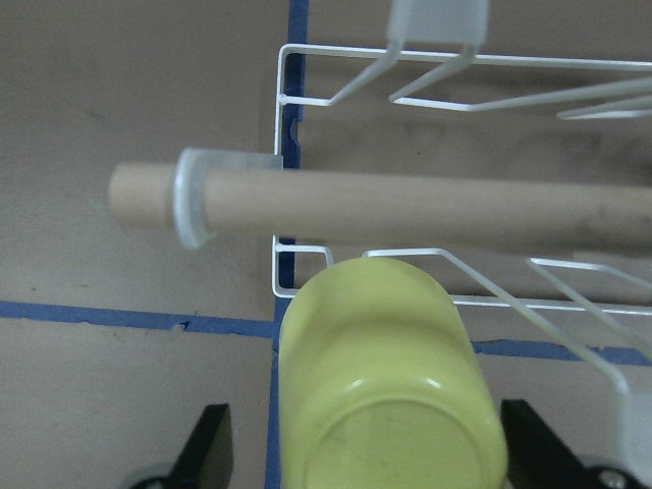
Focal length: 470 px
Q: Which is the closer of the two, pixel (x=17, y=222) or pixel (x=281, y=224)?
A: pixel (x=281, y=224)
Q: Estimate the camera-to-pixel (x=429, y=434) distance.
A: approx. 11.2 cm
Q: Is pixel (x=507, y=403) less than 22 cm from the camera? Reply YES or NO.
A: YES
